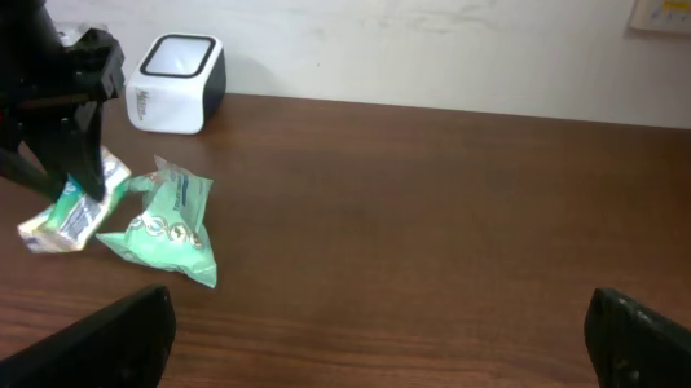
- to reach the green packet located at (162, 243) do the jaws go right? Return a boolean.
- False
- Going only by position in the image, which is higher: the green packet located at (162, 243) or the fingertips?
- The green packet located at (162, 243).
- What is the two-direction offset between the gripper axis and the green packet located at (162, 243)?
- Left by 0.154 m / down by 0.110 m.
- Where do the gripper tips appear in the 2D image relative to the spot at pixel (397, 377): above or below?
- Above.
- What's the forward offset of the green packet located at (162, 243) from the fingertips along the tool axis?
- Approx. 0.170 m.
